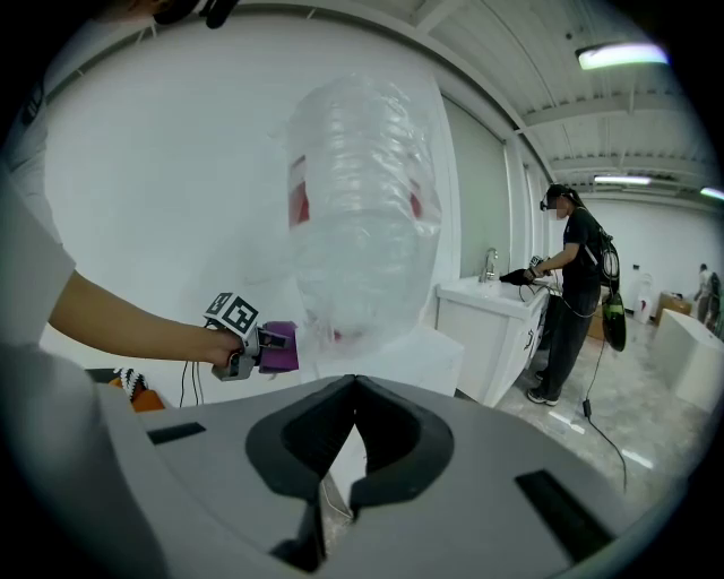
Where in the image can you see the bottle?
[362, 205]

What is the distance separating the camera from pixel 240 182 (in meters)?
0.492

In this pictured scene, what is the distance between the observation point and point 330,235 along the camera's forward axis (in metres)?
0.218

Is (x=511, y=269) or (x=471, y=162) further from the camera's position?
(x=511, y=269)

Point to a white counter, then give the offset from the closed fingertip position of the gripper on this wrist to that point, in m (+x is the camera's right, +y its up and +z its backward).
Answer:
(498, 321), offset (0.638, -0.088, -0.548)

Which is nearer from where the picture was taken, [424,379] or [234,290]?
[424,379]

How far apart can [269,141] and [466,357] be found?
1.384 metres

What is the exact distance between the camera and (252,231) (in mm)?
547

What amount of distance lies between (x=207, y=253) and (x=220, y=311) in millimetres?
434

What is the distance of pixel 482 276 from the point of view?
111.2cm

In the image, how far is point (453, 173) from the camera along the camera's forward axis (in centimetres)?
88.9

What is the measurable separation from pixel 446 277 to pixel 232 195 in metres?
1.149

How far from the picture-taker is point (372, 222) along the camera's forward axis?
8.24 inches

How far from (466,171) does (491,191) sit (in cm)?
48.6

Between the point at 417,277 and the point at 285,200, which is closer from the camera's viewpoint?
the point at 417,277

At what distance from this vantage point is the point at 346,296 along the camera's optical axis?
234mm

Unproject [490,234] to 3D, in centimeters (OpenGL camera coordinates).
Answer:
(127.7, 55.7, -140.4)

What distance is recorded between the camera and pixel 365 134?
7.26 inches

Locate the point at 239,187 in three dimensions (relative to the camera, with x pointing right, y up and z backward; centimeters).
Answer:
(-45.0, 38.5, -49.4)
